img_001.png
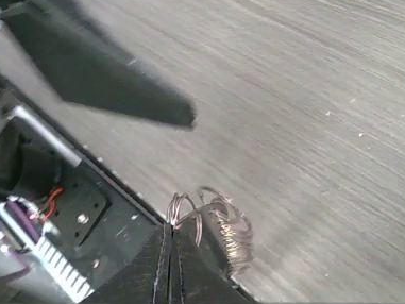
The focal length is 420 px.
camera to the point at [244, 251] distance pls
The depth at the point at [244, 251] is 37.9cm.

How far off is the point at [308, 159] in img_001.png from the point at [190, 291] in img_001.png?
Between the point at [190, 291] in img_001.png and the point at [308, 159] in img_001.png, the distance is 30.9cm.

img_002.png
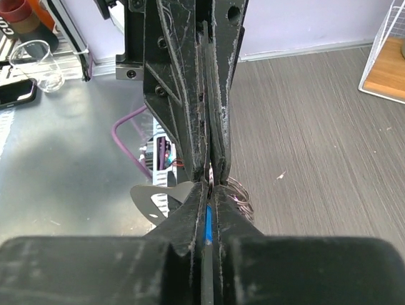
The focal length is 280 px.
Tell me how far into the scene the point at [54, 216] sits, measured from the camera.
The point at [54, 216] has a depth from the camera of 51.9cm.

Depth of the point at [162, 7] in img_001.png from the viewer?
The range from the camera to the point at [162, 7] in img_001.png is 48.7cm.

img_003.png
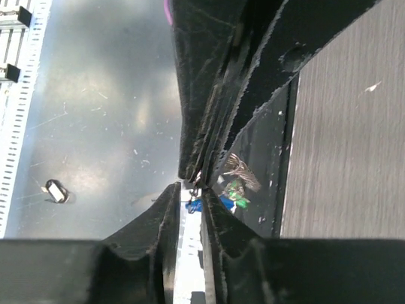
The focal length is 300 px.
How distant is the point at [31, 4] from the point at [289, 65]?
Straight-line distance, the point at [289, 65] to the point at [31, 4]: 66.7cm.

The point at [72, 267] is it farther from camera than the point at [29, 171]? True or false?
False.

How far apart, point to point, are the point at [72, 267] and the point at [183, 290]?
The point at [183, 290] lies at a distance from the point at [72, 267] of about 44.0cm.

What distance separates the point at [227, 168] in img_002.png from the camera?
Along the camera's viewing axis, the point at [227, 168] in img_002.png is 13.6cm out.

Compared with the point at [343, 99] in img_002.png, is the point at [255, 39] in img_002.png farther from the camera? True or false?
True.

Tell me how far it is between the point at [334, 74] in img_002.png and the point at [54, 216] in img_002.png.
Measured point to point, the point at [334, 74] in img_002.png and the point at [54, 216] in img_002.png are 65.3cm apart.

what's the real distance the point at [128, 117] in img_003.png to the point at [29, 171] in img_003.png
The real-world distance between the point at [128, 117] in img_003.png and the point at [29, 171] in img_003.png is approximately 21.2cm.

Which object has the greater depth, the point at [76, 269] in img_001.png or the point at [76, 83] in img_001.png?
From the camera's viewpoint, the farther of the point at [76, 269] in img_001.png and the point at [76, 83] in img_001.png is the point at [76, 269] in img_001.png.

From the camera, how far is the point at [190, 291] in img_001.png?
The point at [190, 291] in img_001.png has a depth from the camera of 8.7cm.

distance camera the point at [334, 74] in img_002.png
From the look of it, the point at [334, 74] in img_002.png is 62.7cm from the camera.

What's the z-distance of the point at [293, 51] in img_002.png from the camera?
The distance from the camera to the point at [293, 51] in img_002.png is 68.0cm.

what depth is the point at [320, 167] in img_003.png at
Seen from the camera, the point at [320, 167] in img_003.png lies at a depth of 41.3cm.

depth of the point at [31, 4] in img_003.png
The point at [31, 4] in img_003.png appears at a camera distance of 57.7cm.

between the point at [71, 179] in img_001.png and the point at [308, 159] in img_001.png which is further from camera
Between the point at [71, 179] in img_001.png and the point at [308, 159] in img_001.png, the object deeper in the scene is the point at [71, 179] in img_001.png.

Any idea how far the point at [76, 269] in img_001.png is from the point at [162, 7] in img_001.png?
The point at [76, 269] in img_001.png and the point at [162, 7] in img_001.png are 31.1cm apart.

